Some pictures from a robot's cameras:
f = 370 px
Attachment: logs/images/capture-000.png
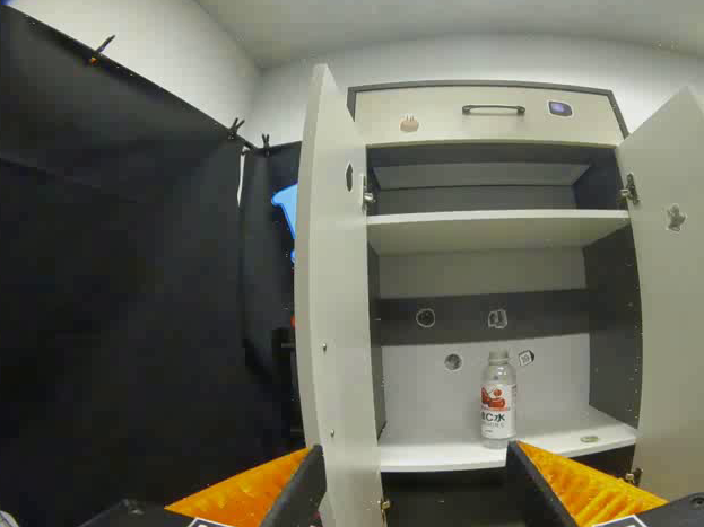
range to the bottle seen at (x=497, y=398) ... 51.4 cm
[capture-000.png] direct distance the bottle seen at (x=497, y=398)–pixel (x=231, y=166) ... 111.4 cm
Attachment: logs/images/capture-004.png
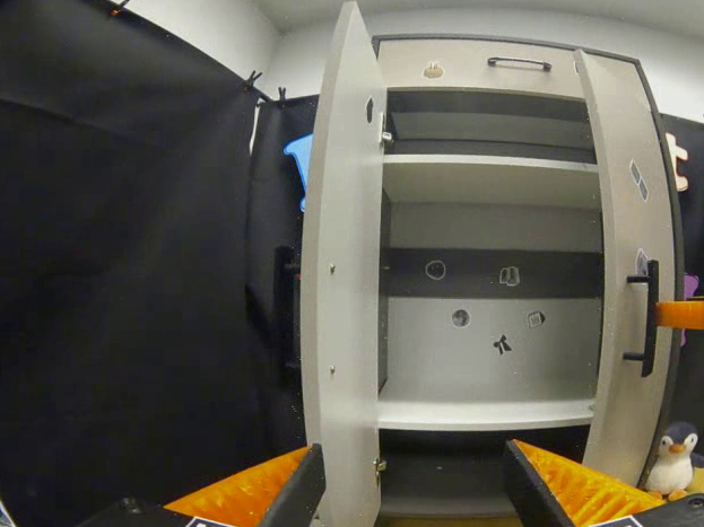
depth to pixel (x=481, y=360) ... 71.9 cm
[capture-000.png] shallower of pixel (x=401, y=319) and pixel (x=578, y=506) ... pixel (x=578, y=506)
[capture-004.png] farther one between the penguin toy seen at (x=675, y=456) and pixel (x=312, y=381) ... the penguin toy seen at (x=675, y=456)
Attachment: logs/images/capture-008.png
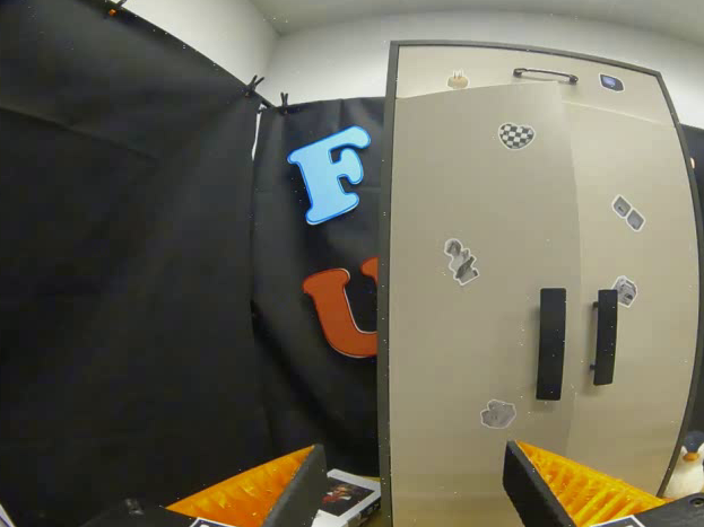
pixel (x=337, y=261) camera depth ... 113.4 cm
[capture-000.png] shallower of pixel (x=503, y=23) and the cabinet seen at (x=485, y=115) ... the cabinet seen at (x=485, y=115)
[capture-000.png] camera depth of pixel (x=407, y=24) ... 154.8 cm
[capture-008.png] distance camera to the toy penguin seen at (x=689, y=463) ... 38.9 cm
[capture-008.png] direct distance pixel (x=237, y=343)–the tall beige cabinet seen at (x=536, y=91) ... 99.9 cm
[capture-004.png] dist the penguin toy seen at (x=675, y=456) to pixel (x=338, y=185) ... 84.2 cm
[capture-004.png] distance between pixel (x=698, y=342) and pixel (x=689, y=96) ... 151.6 cm
